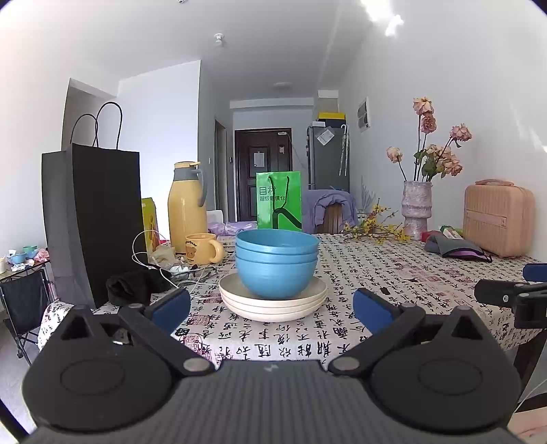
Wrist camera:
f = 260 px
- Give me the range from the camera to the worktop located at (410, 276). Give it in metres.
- Estimated at 0.545 m.
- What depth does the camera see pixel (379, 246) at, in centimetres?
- It's 84.0 cm away.
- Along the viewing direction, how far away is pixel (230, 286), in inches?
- Its depth is about 18.6 in.
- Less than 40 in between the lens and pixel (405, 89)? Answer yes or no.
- no
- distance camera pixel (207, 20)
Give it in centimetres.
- Close to 187.7 cm.
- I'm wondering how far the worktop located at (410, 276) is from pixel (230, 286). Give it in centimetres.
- They're about 41.8 cm apart.
